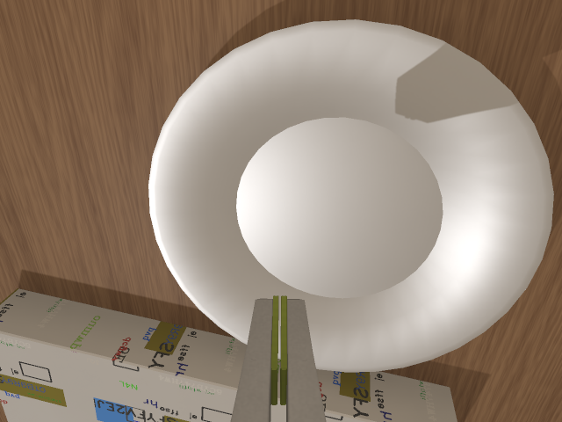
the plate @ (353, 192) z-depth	0.166 meters
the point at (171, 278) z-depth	0.211 meters
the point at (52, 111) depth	0.177 meters
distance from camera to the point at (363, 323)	0.190 meters
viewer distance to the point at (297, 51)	0.133 meters
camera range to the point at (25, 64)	0.169 meters
